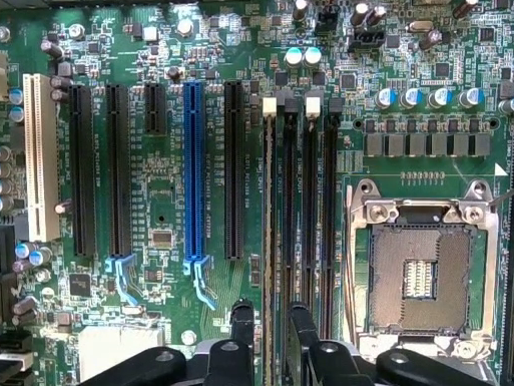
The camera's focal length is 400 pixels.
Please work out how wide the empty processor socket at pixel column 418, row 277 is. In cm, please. 5cm
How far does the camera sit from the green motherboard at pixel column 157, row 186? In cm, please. 21cm
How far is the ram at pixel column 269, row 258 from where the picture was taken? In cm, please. 21cm
